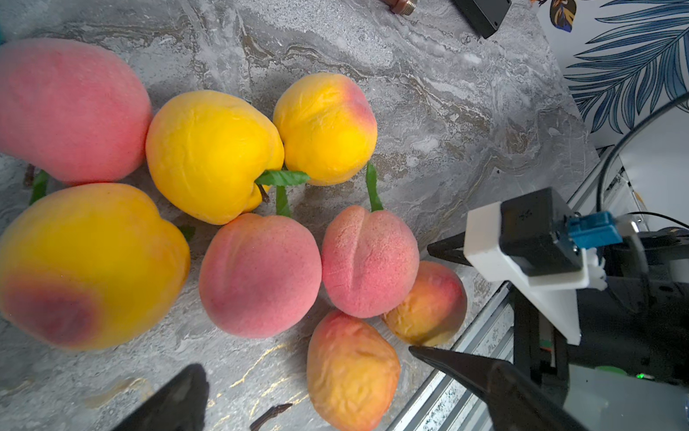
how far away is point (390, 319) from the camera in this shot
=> 244 millimeters
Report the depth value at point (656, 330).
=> 184 millimeters
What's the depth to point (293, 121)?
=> 207 millimeters
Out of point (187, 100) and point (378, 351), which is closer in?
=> point (187, 100)
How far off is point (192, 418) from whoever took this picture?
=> 86 millimeters
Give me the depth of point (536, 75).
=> 443 millimeters
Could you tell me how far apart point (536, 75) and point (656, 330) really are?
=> 384 millimeters
